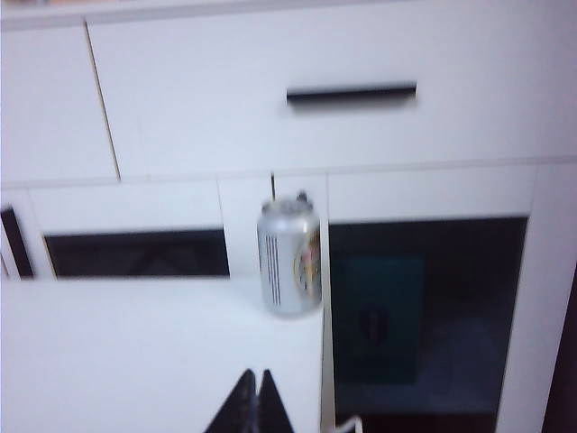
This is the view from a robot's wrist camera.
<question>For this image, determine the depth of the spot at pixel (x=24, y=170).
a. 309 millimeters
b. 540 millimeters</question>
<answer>b</answer>
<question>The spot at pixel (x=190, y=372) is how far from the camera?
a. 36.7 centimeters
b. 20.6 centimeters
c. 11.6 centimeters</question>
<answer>a</answer>
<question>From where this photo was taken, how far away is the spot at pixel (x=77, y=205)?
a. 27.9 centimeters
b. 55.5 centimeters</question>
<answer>b</answer>
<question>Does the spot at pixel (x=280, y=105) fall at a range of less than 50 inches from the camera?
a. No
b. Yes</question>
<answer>b</answer>
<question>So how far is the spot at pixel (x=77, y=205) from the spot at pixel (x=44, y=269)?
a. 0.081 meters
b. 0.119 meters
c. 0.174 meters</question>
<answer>b</answer>
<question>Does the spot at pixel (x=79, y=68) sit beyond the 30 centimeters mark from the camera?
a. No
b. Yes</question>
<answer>b</answer>
